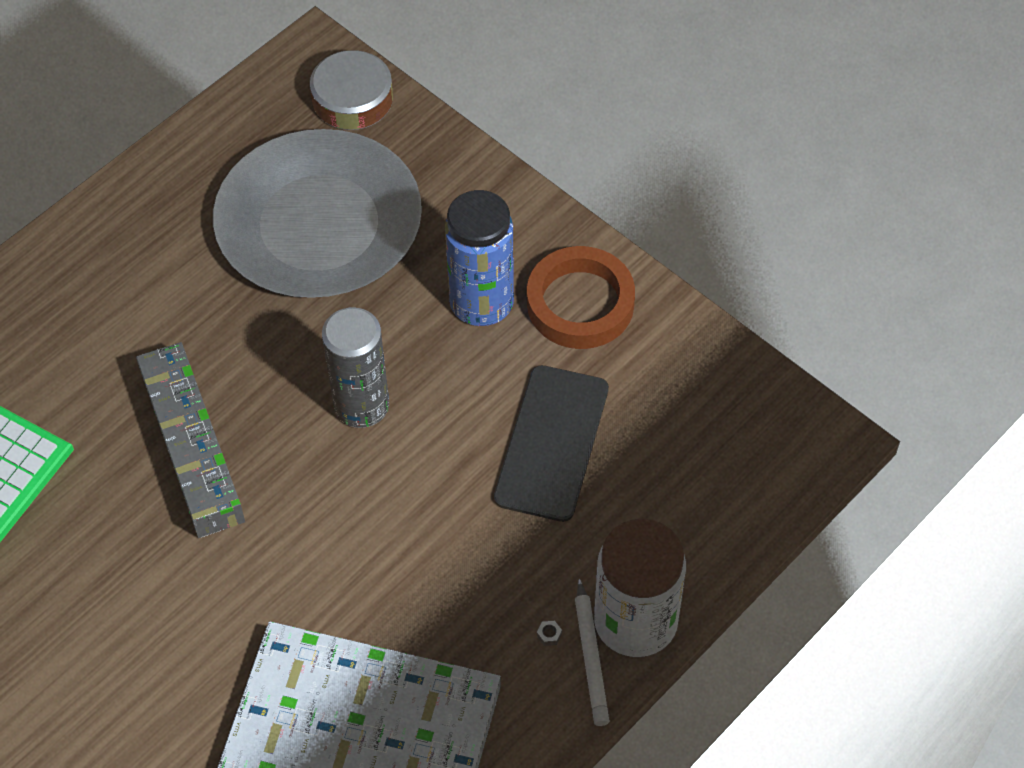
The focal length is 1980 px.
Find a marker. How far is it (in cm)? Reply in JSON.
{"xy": [591, 657], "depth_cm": 174.6}
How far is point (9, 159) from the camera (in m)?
3.028
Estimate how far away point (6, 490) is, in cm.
183.4
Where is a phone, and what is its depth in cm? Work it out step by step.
Location: (551, 443)
Edge pixels: (513, 432), (590, 453)
Size in the image = sqrt((590 - 513)^2 + (453 - 432)^2) = 80 px
True size: about 7.6 cm
Distance = focal length * true size / size in the image = 1980 * 7.6 / 80 = 188.1 cm
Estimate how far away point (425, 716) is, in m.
1.709
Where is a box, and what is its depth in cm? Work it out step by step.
Location: (190, 440)
Edge pixels: (167, 447), (213, 431)
Size in the image = sqrt((213 - 167)^2 + (447 - 431)^2) = 49 px
True size: about 4.4 cm
Distance = focal length * true size / size in the image = 1980 * 4.4 / 49 = 177.8 cm
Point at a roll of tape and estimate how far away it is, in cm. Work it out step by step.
Location: (585, 264)
Edge pixels: (527, 297), (634, 297)
Size in the image = 634 - 527 = 107 px
True size: about 10.4 cm
Distance = focal length * true size / size in the image = 1980 * 10.4 / 107 = 192.4 cm
